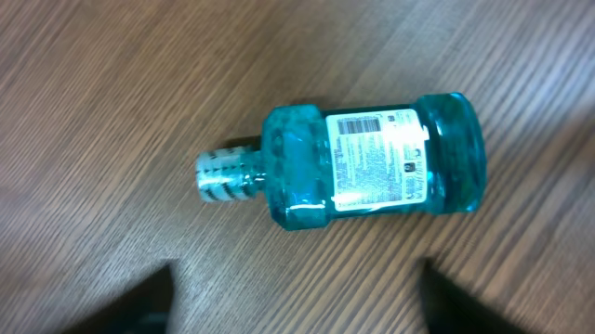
Is the white label's width under 10 centimeters?
[A] No [B] Yes
Answer:
[B] Yes
How far do you reckon the white label seen at (x=378, y=138) is from the bottle seen at (x=360, y=161)?
Answer:
1.7 centimeters
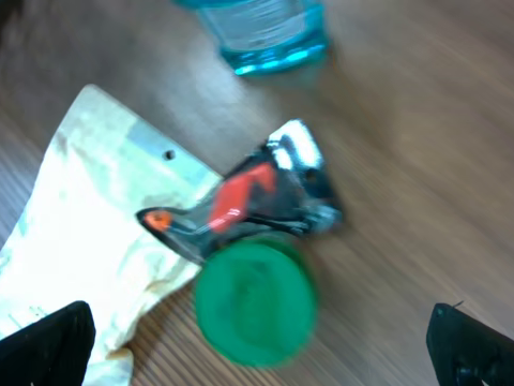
Is the green lid's width under 20 centimeters?
[A] Yes [B] No
Answer:
[A] Yes
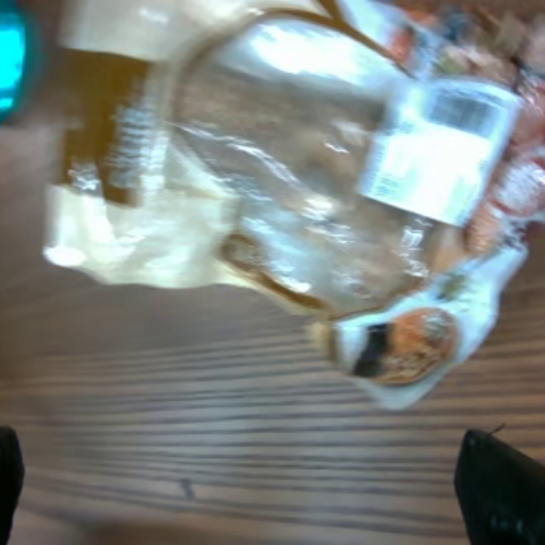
Is the printed label seen at (x=450, y=118)'s width under 2 centimeters?
[A] Yes [B] No
Answer:
[B] No
